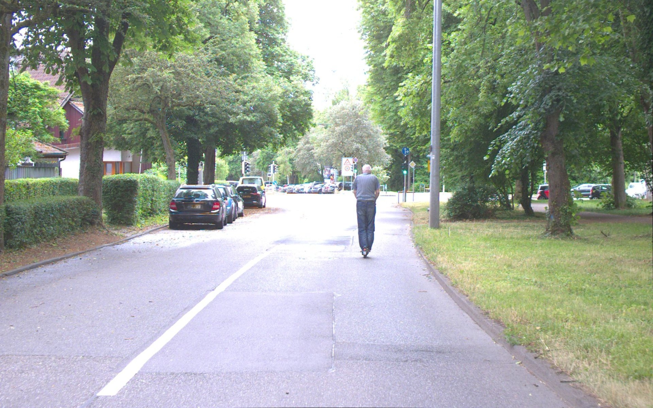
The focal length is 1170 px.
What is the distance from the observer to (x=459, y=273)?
18.2m

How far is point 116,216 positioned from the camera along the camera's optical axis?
1408 inches

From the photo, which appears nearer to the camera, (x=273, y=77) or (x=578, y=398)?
(x=578, y=398)

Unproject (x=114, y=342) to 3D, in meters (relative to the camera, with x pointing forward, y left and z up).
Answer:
(11.22, 2.02, -1.36)

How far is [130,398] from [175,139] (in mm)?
43508

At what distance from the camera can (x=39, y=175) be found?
46829 millimetres

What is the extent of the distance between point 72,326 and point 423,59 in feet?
100

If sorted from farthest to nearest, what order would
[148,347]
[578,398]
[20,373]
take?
[148,347], [20,373], [578,398]

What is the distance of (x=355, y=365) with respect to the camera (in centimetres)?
1005

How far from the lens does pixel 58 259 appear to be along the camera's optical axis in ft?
73.3

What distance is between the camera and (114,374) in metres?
9.37

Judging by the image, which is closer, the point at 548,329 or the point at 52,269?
the point at 548,329

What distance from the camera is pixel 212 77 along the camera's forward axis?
167 ft

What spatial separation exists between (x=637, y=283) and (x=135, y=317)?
7708 mm

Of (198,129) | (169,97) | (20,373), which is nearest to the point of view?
(20,373)

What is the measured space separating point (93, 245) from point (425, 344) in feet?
54.1

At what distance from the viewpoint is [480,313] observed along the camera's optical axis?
13.5 m

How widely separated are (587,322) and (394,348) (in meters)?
2.27

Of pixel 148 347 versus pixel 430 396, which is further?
pixel 148 347

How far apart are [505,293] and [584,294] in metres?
1.25

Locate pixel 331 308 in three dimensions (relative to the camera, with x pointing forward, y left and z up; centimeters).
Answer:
(1444, -9, -134)

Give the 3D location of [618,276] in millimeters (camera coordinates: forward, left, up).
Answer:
(18173, -4580, -1188)

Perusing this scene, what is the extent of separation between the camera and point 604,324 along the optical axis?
12027 mm
